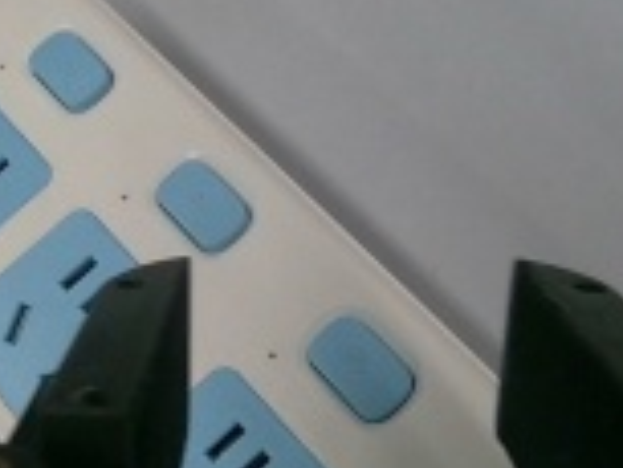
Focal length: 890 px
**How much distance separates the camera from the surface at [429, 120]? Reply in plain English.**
Along the camera's viewing axis, the surface at [429, 120] is 19.5 centimeters out.

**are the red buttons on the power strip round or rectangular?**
they're blue, not red, and roughly rectangular with rounded corners

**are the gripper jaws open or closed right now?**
open

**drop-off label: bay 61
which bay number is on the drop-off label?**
bay 61

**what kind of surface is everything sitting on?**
a plain grey surface

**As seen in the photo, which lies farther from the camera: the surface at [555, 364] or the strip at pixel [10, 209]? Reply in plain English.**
Of the surface at [555, 364] and the strip at pixel [10, 209], the camera is farther from the strip at pixel [10, 209].

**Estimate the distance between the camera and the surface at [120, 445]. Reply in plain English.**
The camera sees the surface at [120, 445] at a depth of 7.1 centimeters.

